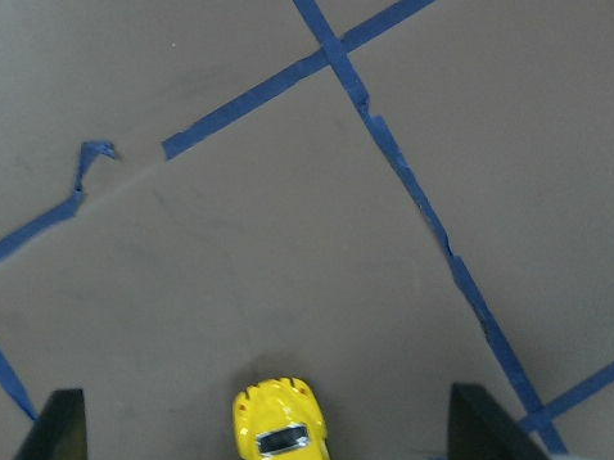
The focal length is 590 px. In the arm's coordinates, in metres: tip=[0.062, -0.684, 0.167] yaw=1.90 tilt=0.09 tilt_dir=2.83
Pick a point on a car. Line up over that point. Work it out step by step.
Car: pixel (281, 432)
Going straight down, the gripper lands at: (227, 287)
Offset right in the image ≈ 0.025 m
Offset up in the image ≈ -0.069 m
Image right, in the arm's axes = (cos(yaw), sin(yaw)) = (cos(1.90), sin(1.90)) = (-0.323, 0.946)
Image up, in the arm's axes = (-sin(yaw), cos(yaw)) = (-0.946, -0.323)
Move = offset right · image right + offset up · image up = 0.025 · (-0.323, 0.946) + (-0.069) · (-0.946, -0.323) = (0.057, 0.046) m
New position = tip + move = (0.062, -0.684) + (0.057, 0.046) = (0.119, -0.638) m
Distance to move = √(0.057² + 0.046²) = 0.073 m
Already lined up (within 0.02 m)? 0.073 ≥ 0.02, so no
